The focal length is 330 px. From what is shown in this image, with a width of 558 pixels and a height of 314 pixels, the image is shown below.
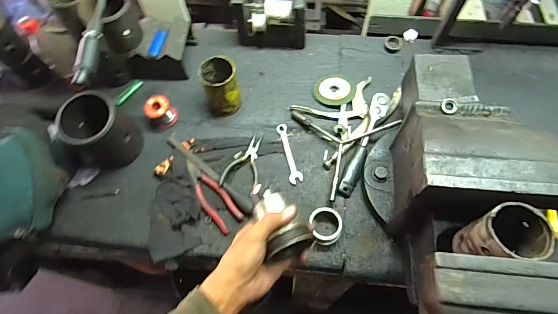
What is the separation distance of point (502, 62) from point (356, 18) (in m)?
0.544

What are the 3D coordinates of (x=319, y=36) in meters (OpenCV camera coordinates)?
(0.104, -0.309, 0.858)

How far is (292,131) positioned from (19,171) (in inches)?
21.06

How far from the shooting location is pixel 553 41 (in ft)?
2.735

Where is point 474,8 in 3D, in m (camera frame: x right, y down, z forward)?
(0.604, -0.459, 1.032)

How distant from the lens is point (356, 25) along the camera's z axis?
47.92 inches

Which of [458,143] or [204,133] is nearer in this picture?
[458,143]

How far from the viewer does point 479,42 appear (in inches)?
33.52

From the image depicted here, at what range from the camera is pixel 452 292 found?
340mm

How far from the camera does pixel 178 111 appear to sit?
78.1 cm

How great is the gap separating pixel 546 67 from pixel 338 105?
53.9 cm

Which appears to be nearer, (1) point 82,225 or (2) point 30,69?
(1) point 82,225

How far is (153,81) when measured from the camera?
82.4 centimetres

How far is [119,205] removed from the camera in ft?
2.268

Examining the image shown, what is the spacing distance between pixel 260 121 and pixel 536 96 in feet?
2.167

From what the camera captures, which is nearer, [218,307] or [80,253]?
[218,307]

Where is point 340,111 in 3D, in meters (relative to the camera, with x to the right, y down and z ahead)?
(0.140, -0.102, 0.754)

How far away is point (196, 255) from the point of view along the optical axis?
2.125 feet

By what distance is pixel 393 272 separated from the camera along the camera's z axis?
23.89 inches

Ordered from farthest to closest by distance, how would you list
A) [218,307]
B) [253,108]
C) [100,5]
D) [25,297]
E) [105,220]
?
[25,297]
[253,108]
[105,220]
[100,5]
[218,307]

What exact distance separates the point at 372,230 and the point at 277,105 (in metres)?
0.346

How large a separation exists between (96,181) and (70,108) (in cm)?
16.3

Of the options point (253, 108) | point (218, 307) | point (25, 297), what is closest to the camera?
point (218, 307)
